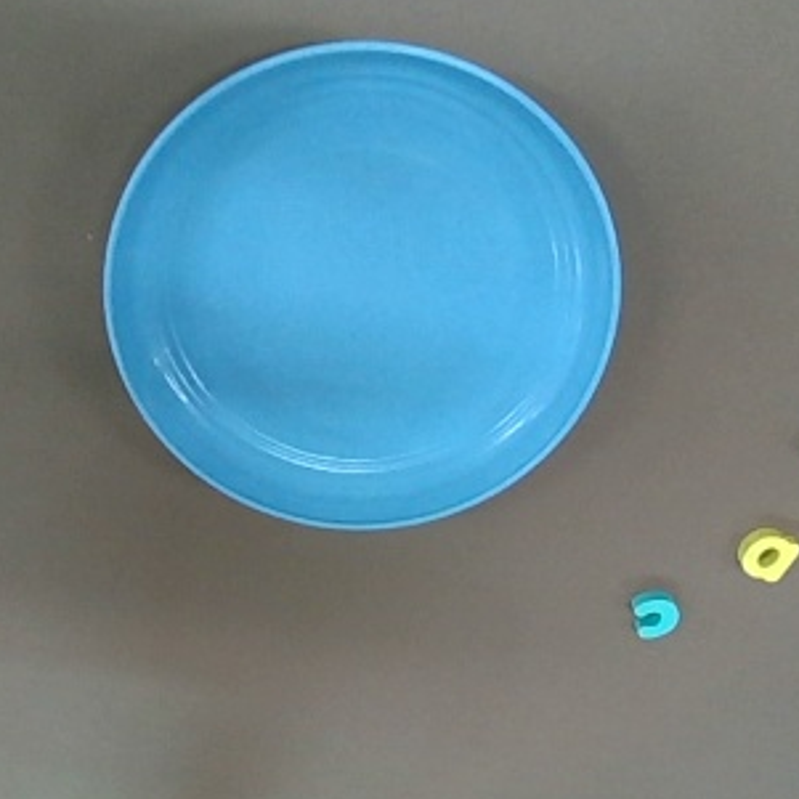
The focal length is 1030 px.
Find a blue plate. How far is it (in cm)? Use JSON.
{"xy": [362, 250], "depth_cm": 40.6}
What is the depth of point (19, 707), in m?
0.53
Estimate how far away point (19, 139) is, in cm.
37.8
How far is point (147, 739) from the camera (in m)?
0.54
